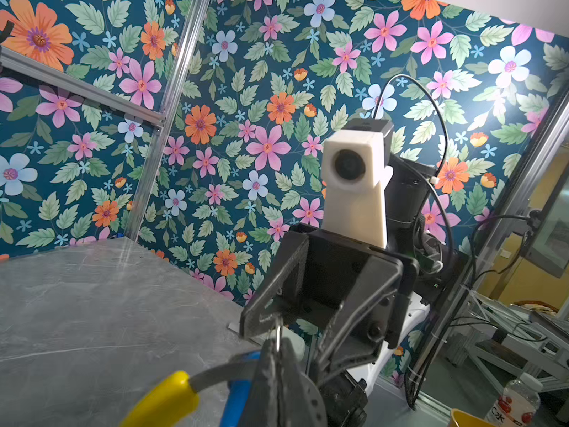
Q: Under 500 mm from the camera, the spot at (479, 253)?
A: No
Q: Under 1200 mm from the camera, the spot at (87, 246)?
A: Yes
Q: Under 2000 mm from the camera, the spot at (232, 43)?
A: Yes
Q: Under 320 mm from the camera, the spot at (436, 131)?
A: No
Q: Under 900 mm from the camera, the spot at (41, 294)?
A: Yes
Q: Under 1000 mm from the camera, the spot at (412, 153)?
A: Yes
